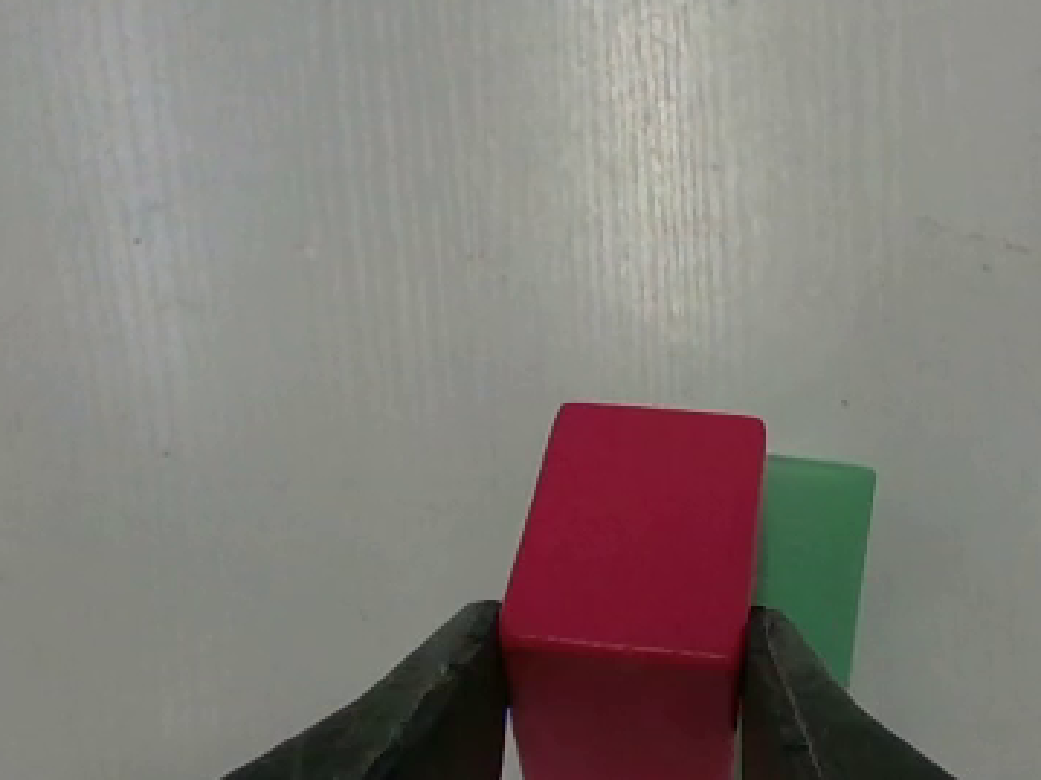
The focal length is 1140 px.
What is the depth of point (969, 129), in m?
0.261
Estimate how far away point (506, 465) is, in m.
0.267
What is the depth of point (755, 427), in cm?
15.4
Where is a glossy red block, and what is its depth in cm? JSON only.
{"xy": [636, 561], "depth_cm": 14.0}
